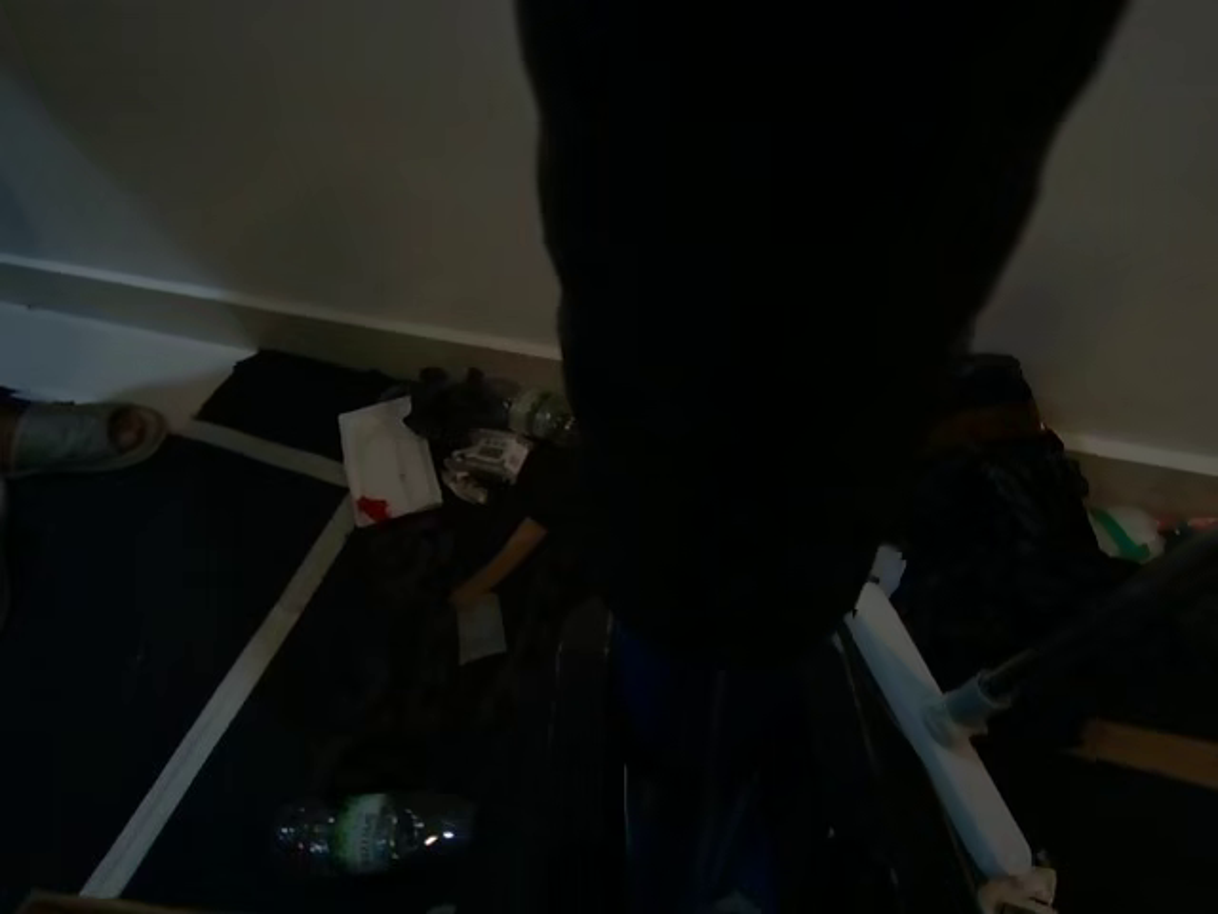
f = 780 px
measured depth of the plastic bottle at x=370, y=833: 63 centimeters
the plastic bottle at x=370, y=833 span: 17 centimeters
